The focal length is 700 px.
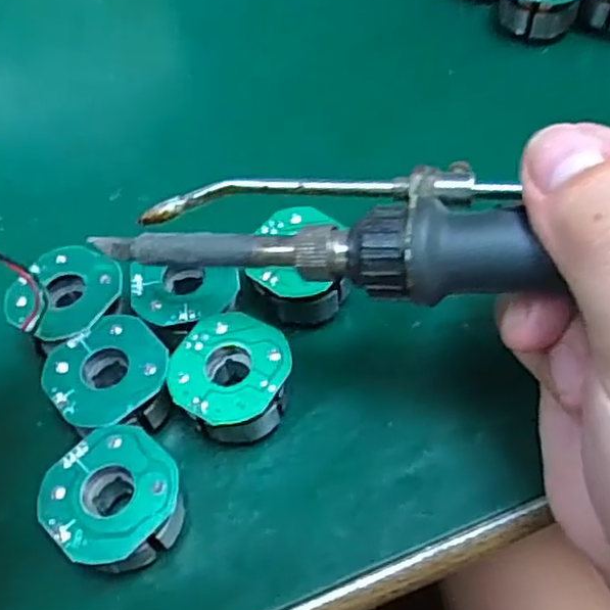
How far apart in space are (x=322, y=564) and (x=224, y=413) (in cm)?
4.4

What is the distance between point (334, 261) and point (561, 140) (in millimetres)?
51

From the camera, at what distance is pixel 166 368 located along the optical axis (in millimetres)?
185

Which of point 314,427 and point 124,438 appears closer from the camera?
point 124,438

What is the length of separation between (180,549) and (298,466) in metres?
0.036

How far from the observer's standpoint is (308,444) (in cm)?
19.2

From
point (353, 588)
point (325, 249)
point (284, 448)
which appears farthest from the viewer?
point (284, 448)

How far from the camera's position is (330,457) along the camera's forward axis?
19.0cm

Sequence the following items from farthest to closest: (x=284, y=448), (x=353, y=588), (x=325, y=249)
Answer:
(x=284, y=448)
(x=353, y=588)
(x=325, y=249)

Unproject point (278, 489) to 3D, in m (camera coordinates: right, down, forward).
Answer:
(-0.007, 0.049, 0.187)

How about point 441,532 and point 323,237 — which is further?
point 441,532

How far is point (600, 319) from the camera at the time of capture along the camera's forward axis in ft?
0.403

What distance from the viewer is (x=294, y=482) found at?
0.187 meters

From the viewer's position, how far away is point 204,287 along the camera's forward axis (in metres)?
0.198

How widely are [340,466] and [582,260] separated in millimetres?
92

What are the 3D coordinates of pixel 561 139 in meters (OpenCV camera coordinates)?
(0.047, -0.030, 0.128)

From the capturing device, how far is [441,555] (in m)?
0.175

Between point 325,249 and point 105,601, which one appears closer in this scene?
point 325,249

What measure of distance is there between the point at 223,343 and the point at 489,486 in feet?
0.256

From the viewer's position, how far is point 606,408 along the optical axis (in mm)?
130

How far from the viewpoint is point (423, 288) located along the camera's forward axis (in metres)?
0.140

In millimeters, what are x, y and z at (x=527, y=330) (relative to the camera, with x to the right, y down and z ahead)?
(46, 5, 146)

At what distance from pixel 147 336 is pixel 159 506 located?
0.047 metres
